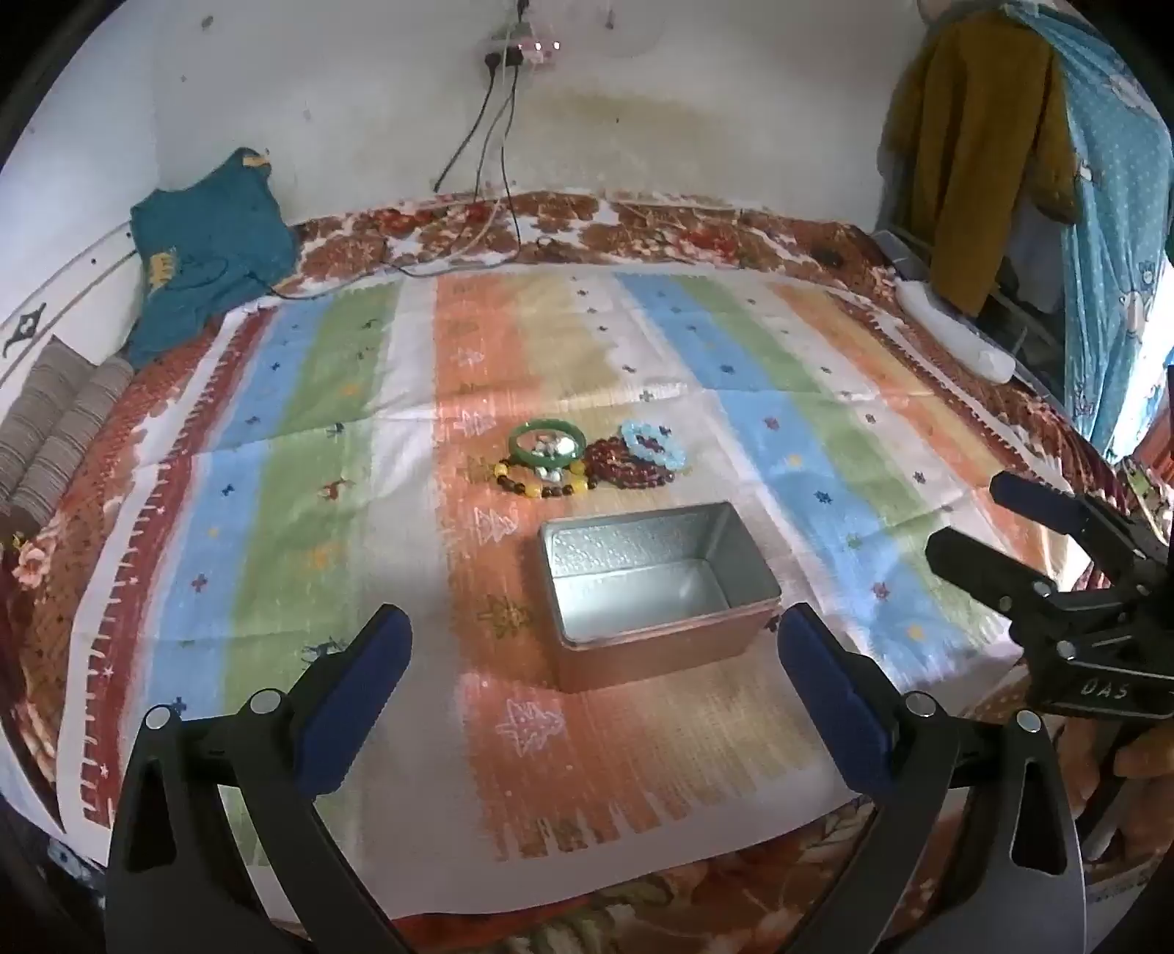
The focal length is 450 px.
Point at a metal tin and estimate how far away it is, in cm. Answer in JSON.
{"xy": [658, 591], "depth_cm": 32.7}
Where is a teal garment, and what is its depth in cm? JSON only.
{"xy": [238, 266], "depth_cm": 59.3}
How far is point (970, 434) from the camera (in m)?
0.57
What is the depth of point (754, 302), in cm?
75.8
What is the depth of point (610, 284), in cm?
72.0
